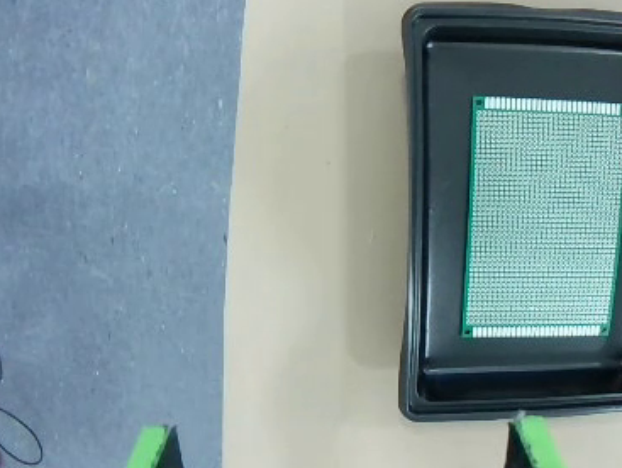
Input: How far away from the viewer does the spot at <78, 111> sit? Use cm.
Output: 119.7 cm from the camera.
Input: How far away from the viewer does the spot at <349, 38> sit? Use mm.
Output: Estimated at 271 mm.
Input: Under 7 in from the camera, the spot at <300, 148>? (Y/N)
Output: N.
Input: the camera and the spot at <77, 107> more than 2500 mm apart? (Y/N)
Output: N.
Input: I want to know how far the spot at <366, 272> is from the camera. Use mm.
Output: The depth is 297 mm.
